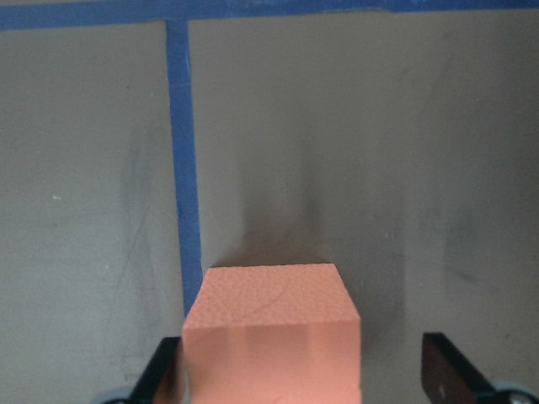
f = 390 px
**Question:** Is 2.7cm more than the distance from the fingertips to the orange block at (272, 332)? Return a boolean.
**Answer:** False

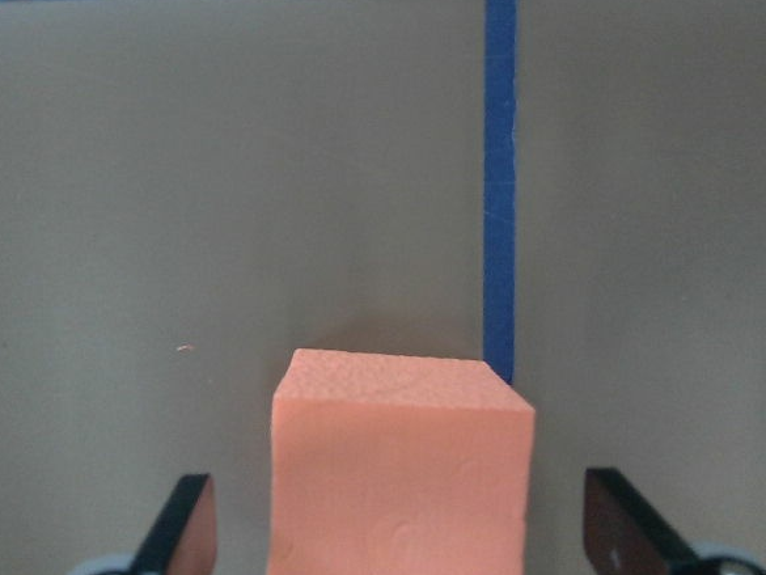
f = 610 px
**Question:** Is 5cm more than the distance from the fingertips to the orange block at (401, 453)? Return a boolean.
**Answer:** True

